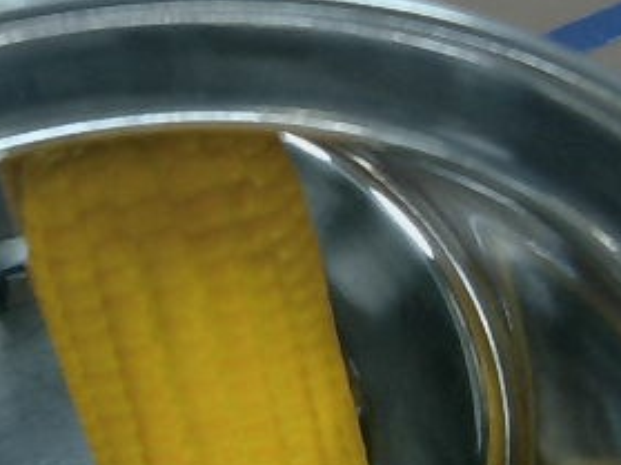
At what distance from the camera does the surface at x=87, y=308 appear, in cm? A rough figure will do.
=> 16cm, roughly.
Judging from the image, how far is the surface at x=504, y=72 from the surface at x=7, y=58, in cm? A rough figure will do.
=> About 6cm, straight-line.
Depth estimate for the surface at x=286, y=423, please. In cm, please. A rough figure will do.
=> 18cm.
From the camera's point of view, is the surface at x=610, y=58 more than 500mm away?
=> No.
